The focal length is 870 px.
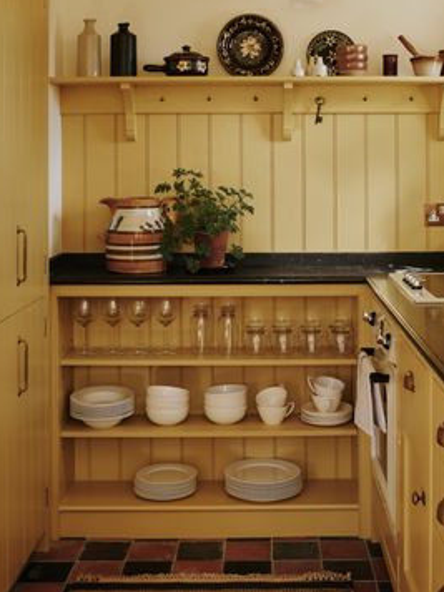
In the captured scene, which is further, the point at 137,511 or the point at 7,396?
the point at 137,511

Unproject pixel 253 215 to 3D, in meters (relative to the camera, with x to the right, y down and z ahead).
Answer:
(0.13, -0.34, 3.67)

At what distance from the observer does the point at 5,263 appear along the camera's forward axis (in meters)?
2.81

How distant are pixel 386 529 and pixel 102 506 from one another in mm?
1134

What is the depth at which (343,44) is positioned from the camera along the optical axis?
11.7ft

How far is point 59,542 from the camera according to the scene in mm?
3499

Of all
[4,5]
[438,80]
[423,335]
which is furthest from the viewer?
[438,80]

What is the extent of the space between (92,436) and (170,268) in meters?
0.71

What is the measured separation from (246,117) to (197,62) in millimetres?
337

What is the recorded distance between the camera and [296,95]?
11.8ft

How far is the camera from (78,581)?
317cm

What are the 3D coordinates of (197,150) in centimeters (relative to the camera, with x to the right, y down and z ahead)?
(-11, -62, 367)

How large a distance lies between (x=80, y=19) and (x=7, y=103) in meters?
1.04

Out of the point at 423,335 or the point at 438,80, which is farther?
the point at 438,80

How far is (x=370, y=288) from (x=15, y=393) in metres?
1.27

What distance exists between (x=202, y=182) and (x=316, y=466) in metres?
1.28

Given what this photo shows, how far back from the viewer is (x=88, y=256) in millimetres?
3740

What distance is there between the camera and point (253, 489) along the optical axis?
135 inches

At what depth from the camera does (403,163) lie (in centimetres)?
363

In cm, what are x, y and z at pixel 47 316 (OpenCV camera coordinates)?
(-65, 7, 333)

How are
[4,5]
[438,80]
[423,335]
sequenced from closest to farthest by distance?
[423,335] < [4,5] < [438,80]

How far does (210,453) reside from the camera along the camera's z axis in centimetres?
372

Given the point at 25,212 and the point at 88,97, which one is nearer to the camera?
the point at 25,212
